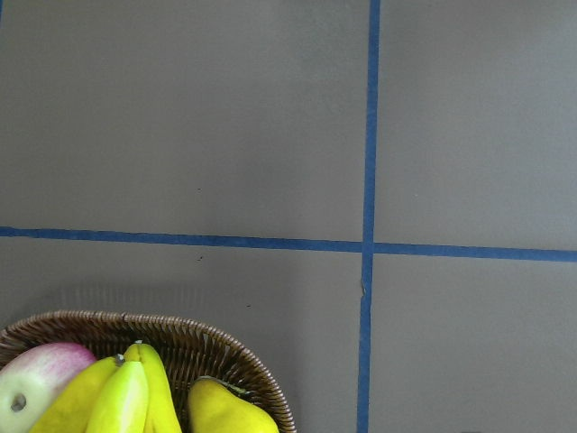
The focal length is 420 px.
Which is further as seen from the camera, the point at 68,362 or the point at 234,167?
the point at 234,167

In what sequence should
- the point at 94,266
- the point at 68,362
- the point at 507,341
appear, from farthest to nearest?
the point at 94,266 → the point at 507,341 → the point at 68,362

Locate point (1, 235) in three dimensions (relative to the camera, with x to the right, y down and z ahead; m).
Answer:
(-0.292, 0.021, 0.421)

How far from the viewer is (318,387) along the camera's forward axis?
380 mm

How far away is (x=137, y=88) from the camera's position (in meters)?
0.423

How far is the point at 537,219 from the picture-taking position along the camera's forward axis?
1.238 feet

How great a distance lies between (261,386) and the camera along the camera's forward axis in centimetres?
35.3

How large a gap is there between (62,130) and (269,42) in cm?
22.8

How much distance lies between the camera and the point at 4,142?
430mm

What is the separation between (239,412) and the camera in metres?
0.322

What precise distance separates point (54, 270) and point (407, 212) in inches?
13.69

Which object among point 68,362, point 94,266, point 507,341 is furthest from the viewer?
point 94,266

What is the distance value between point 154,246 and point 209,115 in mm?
140

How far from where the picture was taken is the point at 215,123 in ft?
1.353

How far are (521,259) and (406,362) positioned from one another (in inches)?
5.49

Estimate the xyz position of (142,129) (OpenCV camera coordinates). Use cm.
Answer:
(-14.7, -8.6, 41.8)

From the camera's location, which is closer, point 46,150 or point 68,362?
point 68,362

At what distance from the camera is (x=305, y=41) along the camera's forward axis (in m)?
0.412

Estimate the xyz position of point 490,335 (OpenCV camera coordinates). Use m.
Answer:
(0.180, 0.107, 0.372)

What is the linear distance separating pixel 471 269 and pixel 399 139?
0.137 meters

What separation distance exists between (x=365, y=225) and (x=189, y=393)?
213mm

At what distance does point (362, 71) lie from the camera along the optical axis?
40.4cm

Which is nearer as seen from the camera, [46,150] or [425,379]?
[425,379]
